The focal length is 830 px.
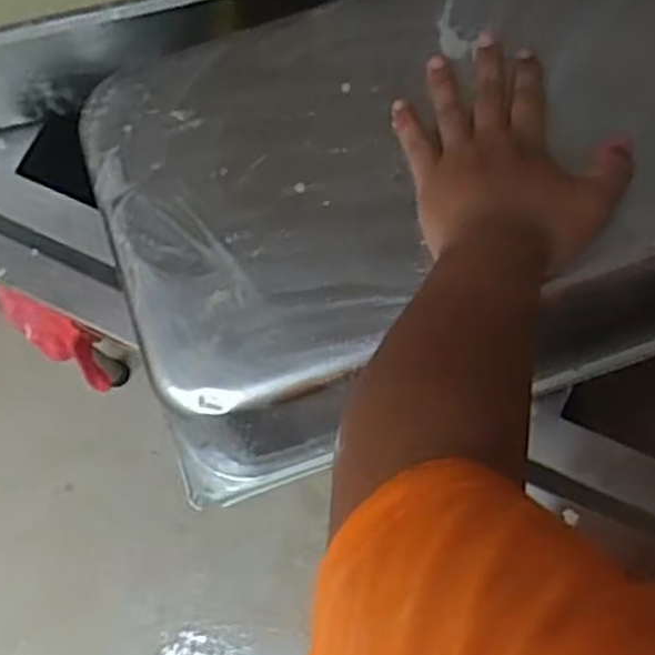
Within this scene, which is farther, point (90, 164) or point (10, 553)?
point (10, 553)

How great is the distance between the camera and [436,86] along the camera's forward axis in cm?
57.1

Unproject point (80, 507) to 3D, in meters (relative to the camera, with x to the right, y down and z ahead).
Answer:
(-0.463, 0.339, 1.556)

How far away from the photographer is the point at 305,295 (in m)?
0.54

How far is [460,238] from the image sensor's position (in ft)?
1.62

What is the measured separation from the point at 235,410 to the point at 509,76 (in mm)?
284

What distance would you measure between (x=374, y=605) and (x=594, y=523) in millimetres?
446

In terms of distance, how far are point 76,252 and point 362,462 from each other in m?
0.48

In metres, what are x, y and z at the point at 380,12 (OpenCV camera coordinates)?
(0.038, -0.219, 0.606)

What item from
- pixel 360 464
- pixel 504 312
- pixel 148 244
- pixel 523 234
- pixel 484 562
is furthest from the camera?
pixel 148 244

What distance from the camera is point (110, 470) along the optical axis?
156.3 cm

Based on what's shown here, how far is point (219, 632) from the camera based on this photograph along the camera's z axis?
136.6 cm

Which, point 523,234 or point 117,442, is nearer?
point 523,234

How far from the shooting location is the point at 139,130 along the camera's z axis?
594mm

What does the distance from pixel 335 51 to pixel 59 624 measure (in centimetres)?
124.6

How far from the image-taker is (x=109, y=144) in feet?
1.95

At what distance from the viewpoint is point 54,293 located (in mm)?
728

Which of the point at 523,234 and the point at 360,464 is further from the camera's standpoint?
the point at 523,234

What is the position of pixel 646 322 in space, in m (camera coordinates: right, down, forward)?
(0.242, -0.003, 0.627)

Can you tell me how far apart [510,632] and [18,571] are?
1.52 m

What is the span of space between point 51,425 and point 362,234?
1.19 metres

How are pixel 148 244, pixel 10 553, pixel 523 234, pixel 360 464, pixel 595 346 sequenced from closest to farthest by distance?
pixel 360 464 → pixel 523 234 → pixel 148 244 → pixel 595 346 → pixel 10 553

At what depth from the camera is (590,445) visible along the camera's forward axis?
658mm
